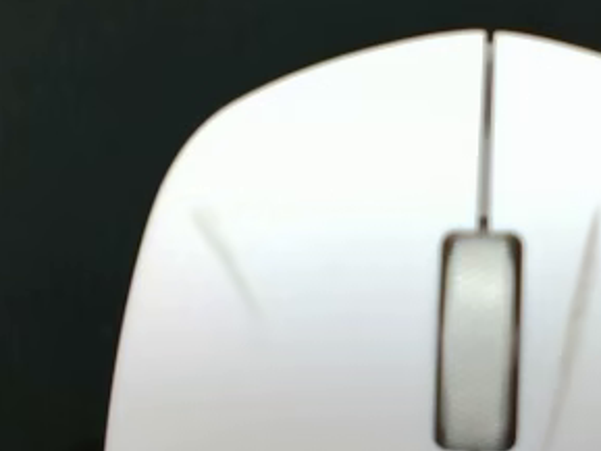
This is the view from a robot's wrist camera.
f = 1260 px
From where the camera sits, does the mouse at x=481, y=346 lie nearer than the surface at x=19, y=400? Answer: yes
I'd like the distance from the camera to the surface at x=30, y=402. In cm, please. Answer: The surface at x=30, y=402 sits about 12.8 cm away.
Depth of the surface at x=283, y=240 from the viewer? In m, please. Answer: 0.093 m or so.
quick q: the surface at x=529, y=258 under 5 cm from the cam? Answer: no
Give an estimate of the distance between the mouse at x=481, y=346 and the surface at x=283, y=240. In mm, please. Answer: roughly 16 mm
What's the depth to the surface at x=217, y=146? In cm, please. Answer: That's 9.6 cm.
